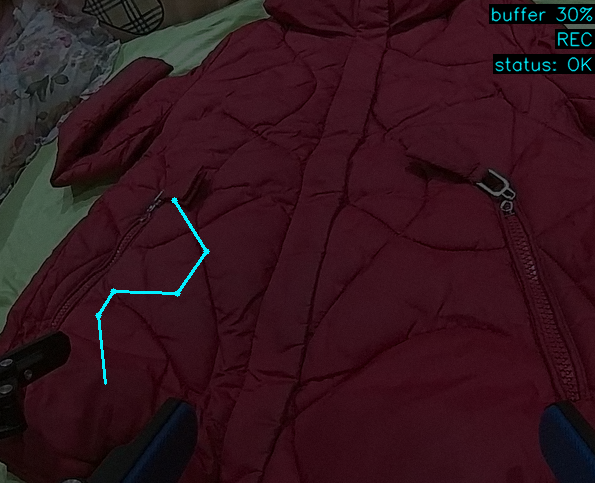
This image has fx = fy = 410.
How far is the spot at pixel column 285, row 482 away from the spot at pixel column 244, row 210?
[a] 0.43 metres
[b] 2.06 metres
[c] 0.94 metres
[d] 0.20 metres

d

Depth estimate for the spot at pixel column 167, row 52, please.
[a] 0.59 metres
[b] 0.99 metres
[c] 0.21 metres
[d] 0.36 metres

a

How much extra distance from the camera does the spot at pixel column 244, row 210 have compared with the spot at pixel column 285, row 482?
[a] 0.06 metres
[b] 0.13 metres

b

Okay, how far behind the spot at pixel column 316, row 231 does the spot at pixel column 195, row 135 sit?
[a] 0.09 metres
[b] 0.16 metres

a

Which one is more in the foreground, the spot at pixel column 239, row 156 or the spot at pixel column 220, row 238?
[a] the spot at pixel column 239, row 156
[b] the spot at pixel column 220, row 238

b

